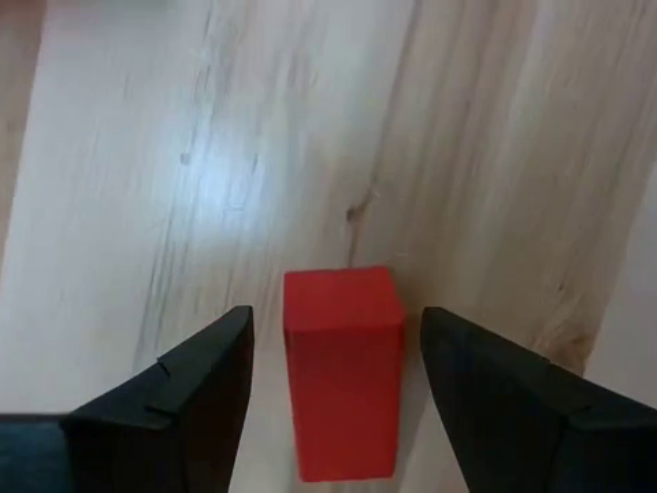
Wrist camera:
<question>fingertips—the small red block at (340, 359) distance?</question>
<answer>That's about 0.8 cm.</answer>
